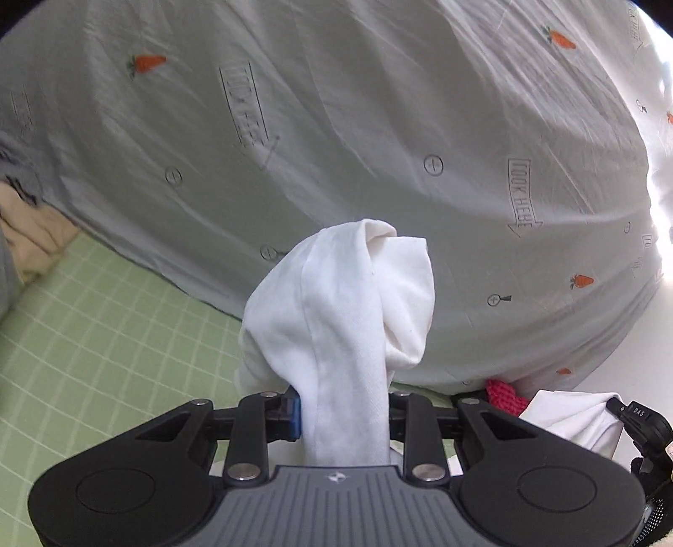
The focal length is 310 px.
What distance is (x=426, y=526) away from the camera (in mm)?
44

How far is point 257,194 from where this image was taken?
1.320ft

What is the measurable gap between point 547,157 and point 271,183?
15.82 inches

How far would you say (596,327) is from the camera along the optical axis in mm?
589

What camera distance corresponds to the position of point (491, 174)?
37.1 cm

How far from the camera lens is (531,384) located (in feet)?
2.421

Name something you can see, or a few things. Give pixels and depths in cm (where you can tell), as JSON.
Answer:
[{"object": "beige cloth", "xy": [30, 236]}, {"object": "green checked mat", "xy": [105, 337], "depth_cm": 32.7}, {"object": "white garment", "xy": [337, 303]}]

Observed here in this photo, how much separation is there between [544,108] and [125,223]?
66.3cm

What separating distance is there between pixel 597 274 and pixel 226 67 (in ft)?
2.482

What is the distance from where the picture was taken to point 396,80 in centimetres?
30.1

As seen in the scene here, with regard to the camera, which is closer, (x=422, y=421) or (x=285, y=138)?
(x=422, y=421)

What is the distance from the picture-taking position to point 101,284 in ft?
1.213

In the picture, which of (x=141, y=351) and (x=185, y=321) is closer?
(x=141, y=351)

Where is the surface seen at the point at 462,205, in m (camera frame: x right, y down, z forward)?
(0.180, -0.142, 0.403)

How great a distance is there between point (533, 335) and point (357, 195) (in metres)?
0.501

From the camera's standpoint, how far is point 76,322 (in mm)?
306

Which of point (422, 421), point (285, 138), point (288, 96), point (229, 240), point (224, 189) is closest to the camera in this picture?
point (422, 421)

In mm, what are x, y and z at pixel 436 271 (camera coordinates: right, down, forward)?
(162, -55, 482)
